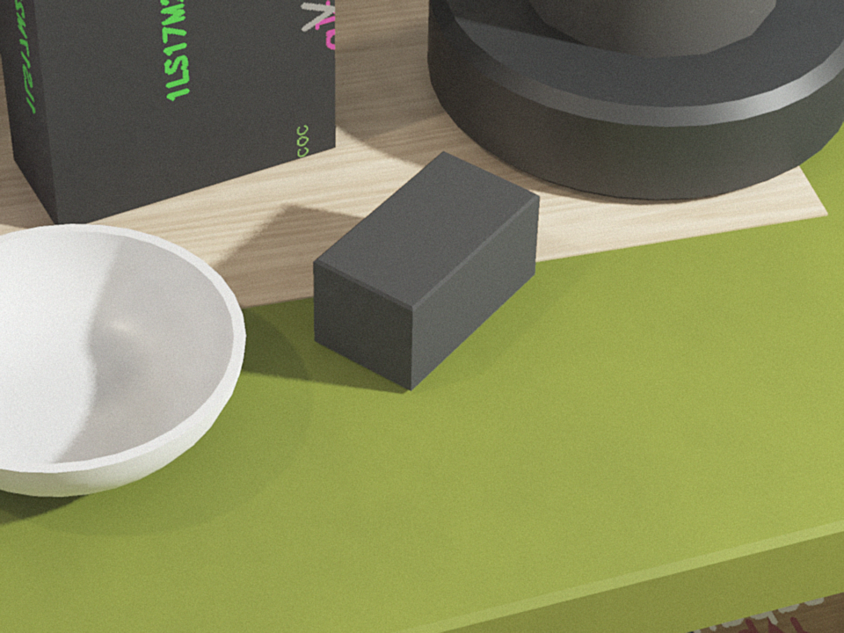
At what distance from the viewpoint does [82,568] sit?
0.593 metres

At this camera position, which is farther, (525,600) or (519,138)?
(519,138)

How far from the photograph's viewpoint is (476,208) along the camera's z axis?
65.2cm

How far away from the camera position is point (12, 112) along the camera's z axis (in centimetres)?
69.4

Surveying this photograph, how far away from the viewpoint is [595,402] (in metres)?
0.641

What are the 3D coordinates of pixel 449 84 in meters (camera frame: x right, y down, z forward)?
(0.008, -0.071, 0.719)

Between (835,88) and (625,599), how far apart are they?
0.625ft

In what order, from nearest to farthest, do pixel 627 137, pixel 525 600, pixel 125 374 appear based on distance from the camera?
pixel 525 600, pixel 125 374, pixel 627 137

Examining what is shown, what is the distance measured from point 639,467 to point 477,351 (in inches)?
2.40

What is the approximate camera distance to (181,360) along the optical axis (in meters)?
0.637

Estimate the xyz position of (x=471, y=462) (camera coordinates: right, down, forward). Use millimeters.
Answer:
(13, 39, 623)

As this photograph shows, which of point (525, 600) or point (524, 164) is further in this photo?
point (524, 164)

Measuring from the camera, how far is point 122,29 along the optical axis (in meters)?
0.652

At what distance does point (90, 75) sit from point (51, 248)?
5.1 centimetres

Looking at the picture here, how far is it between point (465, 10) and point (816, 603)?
0.844 meters

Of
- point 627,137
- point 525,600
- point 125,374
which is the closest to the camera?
point 525,600

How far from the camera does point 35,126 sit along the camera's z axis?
2.210ft

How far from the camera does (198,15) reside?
0.662m

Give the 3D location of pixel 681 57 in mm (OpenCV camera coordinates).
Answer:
(77, -77, 699)

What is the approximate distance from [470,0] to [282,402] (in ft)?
0.504

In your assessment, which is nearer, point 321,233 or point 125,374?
point 125,374

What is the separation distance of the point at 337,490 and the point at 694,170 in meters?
0.156

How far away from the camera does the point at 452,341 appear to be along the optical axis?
64.9 centimetres
